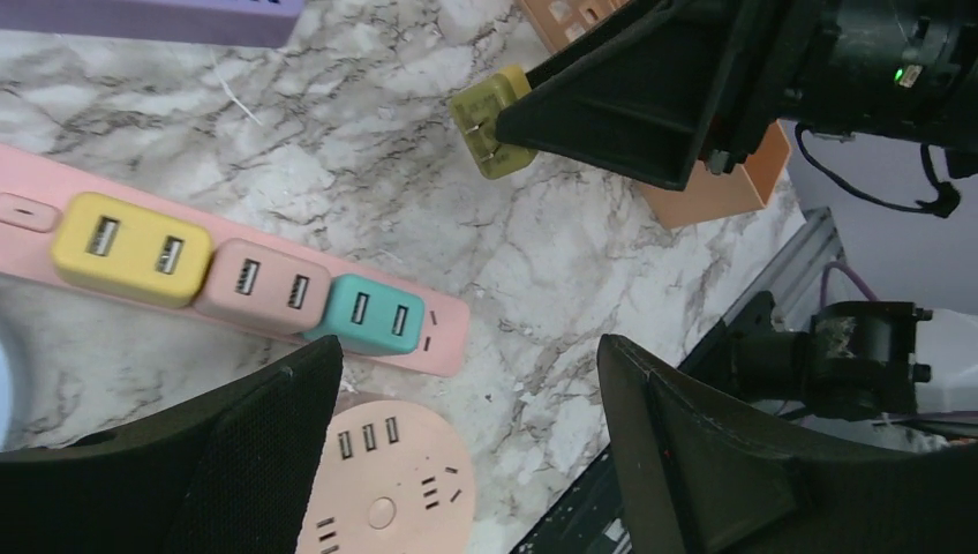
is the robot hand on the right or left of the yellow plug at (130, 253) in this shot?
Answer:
Right
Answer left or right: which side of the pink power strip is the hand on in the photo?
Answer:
Right
